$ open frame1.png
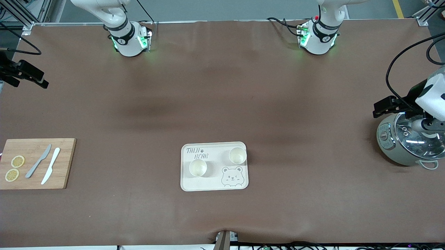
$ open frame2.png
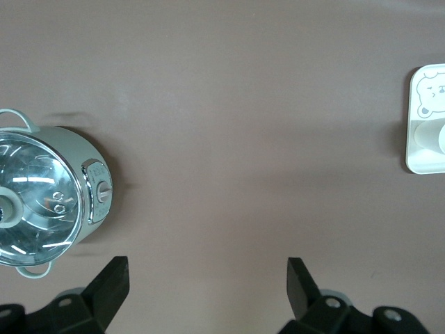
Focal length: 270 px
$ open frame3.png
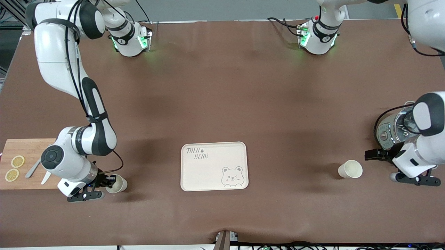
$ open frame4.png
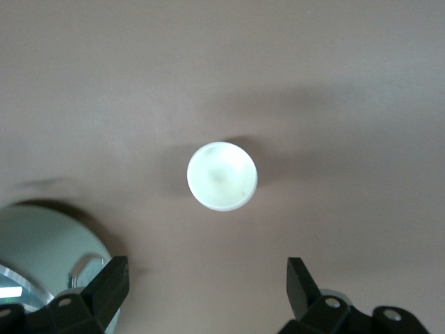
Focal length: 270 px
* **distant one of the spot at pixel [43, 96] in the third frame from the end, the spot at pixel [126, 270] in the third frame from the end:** the spot at pixel [43, 96] in the third frame from the end
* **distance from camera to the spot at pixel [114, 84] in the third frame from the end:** 552 mm
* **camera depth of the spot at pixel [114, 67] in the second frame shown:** 546 mm
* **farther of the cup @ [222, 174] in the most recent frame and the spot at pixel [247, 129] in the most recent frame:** the spot at pixel [247, 129] in the most recent frame
